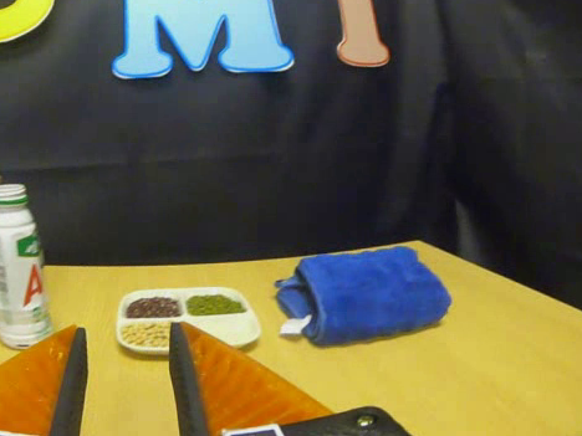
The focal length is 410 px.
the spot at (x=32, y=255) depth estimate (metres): 0.34
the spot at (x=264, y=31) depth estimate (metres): 0.70
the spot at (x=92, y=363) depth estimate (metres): 0.35
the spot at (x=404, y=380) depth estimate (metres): 0.37
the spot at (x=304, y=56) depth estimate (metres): 0.74
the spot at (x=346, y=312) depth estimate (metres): 0.43
